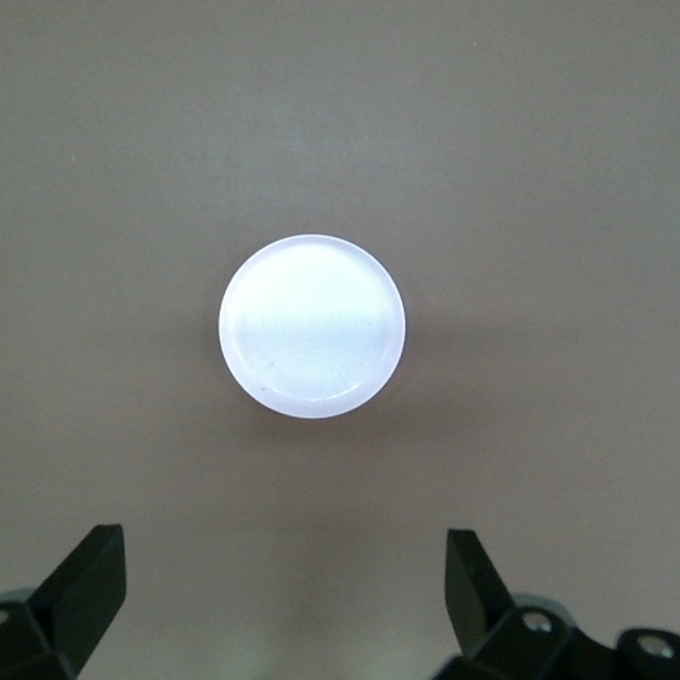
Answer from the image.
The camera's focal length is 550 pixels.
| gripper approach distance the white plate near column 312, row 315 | 39 cm |
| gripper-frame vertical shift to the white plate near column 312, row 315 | up: 4 cm |
